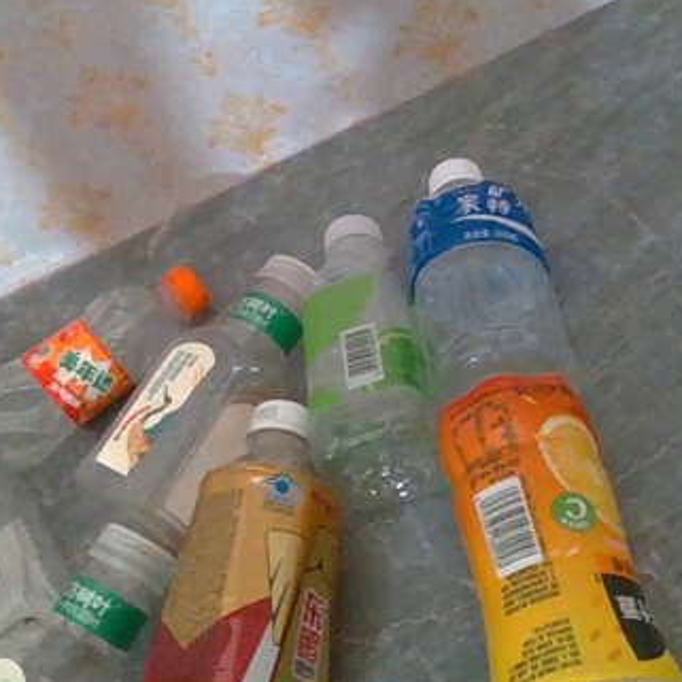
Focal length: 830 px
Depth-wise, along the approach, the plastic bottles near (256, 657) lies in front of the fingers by 15.2 cm.
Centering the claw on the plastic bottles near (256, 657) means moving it 1.9 cm left and 16.9 cm down.
